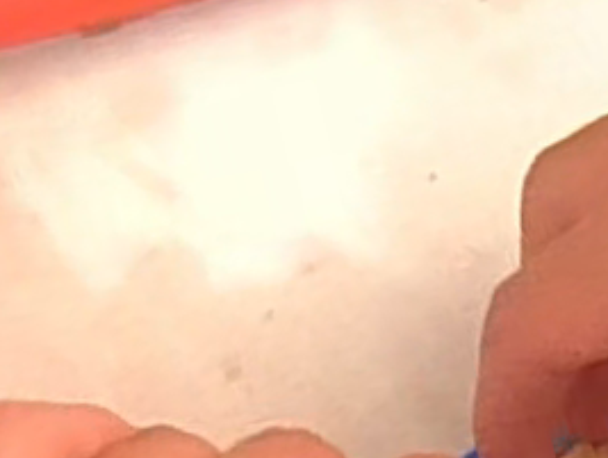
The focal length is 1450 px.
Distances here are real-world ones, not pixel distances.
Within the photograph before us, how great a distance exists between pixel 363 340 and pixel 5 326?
6.9 centimetres

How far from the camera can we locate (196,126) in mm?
293

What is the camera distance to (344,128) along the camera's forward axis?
294 millimetres

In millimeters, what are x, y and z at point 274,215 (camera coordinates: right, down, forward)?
(-6, -3, 289)

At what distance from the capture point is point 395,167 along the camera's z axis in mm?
292

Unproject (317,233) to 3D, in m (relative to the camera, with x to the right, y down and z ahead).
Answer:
(0.003, 0.001, 0.288)

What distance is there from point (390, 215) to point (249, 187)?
29mm

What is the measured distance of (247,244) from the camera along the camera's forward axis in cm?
28.7

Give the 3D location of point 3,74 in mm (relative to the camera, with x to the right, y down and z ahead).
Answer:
(-61, -31, 295)

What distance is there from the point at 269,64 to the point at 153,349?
6.4cm

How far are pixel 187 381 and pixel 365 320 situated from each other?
36mm

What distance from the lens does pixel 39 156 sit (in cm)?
29.1

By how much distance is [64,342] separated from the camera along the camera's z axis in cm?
28.1

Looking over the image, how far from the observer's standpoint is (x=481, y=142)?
29.3 centimetres

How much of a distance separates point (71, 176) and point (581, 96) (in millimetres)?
105

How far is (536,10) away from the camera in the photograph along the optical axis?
30.1 centimetres

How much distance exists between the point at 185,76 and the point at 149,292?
0.046 metres

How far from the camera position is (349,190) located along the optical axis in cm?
29.0
